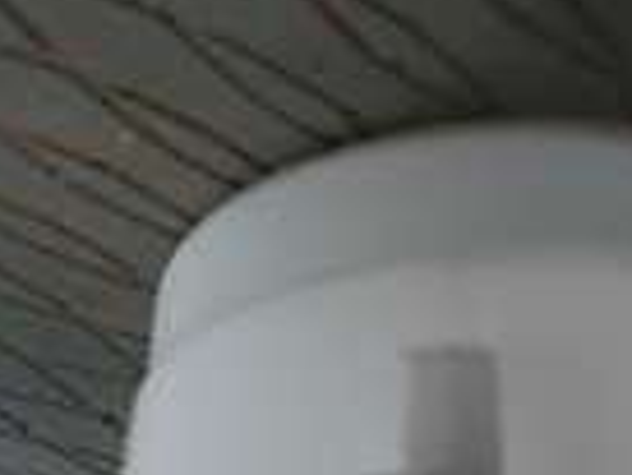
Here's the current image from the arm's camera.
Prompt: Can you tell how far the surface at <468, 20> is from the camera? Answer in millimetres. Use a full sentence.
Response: The surface at <468, 20> appears at a camera distance of 101 millimetres.

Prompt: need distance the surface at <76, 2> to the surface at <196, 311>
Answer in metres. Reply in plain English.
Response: Straight-line distance, the surface at <76, 2> to the surface at <196, 311>: 0.030 metres.

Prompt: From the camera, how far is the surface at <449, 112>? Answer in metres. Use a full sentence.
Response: The surface at <449, 112> sits 0.110 metres from the camera.

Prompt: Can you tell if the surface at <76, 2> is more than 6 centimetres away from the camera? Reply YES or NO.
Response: YES.

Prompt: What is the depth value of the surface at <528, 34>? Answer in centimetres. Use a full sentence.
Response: In camera coordinates, the surface at <528, 34> has a depth of 10.2 centimetres.

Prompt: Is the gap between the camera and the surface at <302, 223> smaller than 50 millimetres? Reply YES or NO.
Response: NO.

